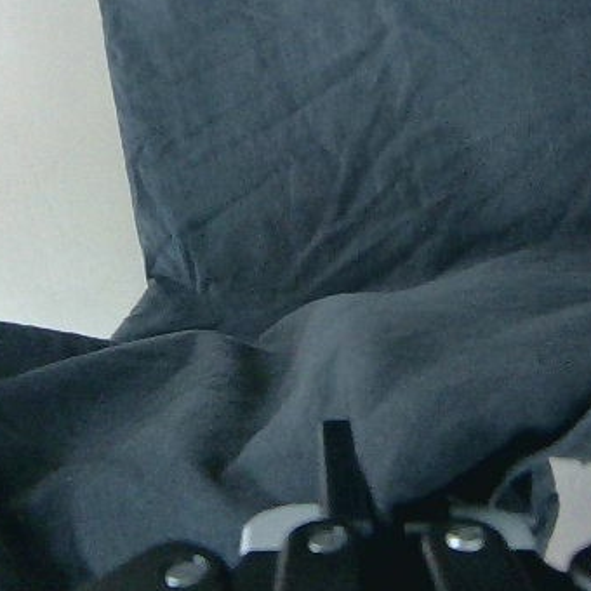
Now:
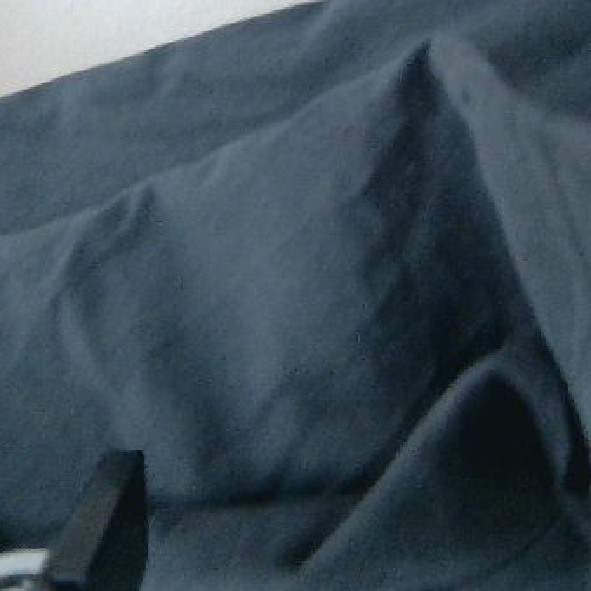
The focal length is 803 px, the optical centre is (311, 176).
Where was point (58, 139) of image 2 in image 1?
out of view
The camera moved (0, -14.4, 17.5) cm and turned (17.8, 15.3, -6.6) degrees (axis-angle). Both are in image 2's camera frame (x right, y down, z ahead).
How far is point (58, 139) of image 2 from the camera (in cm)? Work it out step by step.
In image 1: out of view, so can't triangulate
Depth by eye ≈ 25.2 cm
